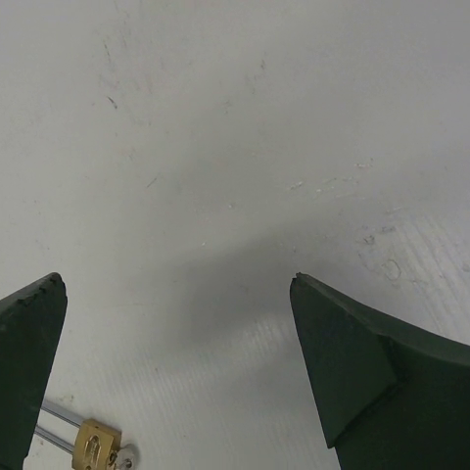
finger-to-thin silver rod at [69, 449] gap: 7.0 inches
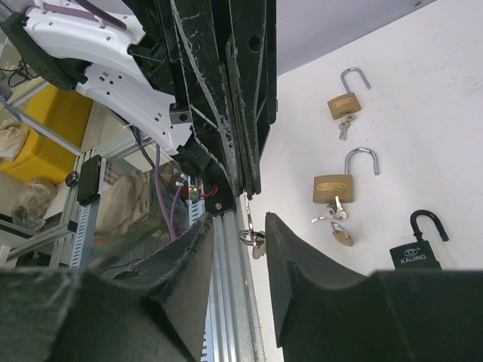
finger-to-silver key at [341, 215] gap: 15.2 inches
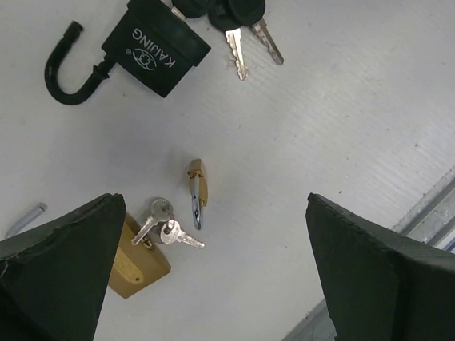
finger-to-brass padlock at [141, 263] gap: 5.6 inches
